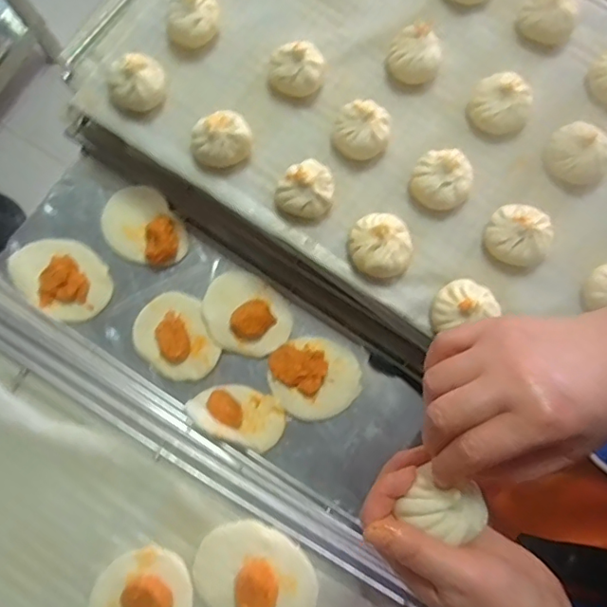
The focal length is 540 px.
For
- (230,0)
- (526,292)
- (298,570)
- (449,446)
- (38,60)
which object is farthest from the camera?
(38,60)

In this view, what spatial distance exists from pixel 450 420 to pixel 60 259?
0.481 metres

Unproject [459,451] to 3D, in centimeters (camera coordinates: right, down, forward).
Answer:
(8.4, 8.0, 29.5)

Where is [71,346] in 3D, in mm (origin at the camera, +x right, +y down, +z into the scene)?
(-241, 45, 564)

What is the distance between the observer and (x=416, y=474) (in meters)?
0.340

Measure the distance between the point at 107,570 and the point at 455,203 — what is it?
459 mm

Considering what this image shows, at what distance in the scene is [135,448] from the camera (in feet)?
1.622

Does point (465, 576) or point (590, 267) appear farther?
point (590, 267)

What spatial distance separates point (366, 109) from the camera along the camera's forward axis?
1.690 ft

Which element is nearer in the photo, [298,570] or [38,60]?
[298,570]

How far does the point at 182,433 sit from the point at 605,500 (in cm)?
37.9

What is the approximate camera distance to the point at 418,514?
0.326 meters

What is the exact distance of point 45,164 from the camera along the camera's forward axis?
4.906ft

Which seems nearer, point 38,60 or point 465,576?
point 465,576

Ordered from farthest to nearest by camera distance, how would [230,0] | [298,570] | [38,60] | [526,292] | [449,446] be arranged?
[38,60] > [230,0] > [526,292] > [298,570] > [449,446]

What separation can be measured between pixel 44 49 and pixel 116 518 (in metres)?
1.359

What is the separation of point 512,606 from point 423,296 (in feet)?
0.937

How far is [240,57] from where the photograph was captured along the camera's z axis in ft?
1.879

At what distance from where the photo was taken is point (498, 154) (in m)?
0.553

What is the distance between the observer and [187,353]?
0.588m

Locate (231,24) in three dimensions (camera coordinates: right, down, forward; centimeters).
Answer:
(-7.6, -29.5, 57.6)

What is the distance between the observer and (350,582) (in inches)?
18.80

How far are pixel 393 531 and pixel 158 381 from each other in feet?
1.150
